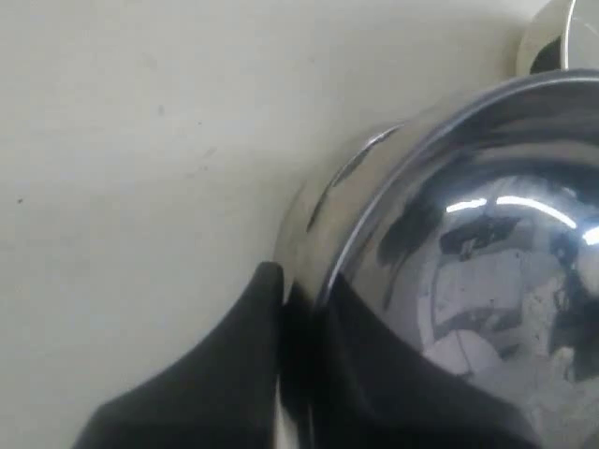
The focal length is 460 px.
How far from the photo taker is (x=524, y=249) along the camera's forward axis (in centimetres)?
16.6

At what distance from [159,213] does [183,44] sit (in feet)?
0.246

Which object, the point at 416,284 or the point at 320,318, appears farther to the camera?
the point at 416,284

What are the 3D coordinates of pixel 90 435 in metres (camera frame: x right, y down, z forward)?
(-0.023, 0.025, 0.051)

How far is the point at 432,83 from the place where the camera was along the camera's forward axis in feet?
0.851

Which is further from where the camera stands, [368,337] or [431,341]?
[431,341]

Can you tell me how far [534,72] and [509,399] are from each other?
183mm

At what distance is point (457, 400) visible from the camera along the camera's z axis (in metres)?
0.063

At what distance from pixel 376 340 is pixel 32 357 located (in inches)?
6.13

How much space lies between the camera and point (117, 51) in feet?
0.632

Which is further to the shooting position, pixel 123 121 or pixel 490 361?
pixel 123 121

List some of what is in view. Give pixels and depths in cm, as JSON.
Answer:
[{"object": "held steel bowl", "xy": [468, 263], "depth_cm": 16.0}]

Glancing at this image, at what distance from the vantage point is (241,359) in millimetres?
75

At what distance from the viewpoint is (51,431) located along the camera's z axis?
183mm

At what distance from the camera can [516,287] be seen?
164 mm

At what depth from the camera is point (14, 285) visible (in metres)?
0.178

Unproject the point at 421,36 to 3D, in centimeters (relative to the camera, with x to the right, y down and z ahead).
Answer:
(6.8, -9.2, 25.6)

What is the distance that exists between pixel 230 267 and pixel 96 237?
0.058 m
